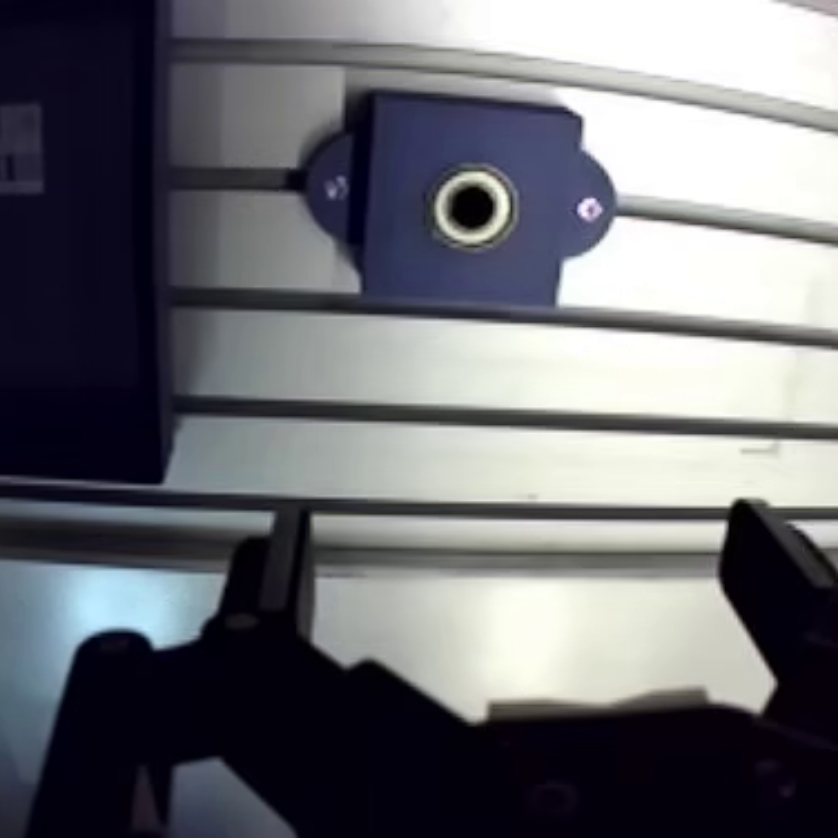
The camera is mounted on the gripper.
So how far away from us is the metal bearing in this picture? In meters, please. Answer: 0.298 m
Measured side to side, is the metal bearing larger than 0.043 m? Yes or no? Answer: no
